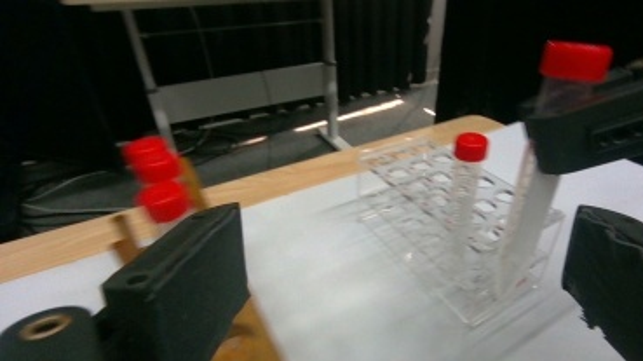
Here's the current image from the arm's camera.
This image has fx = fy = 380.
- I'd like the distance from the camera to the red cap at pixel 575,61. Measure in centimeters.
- 12.5 cm.
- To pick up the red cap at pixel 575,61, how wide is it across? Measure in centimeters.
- 1.1 cm.
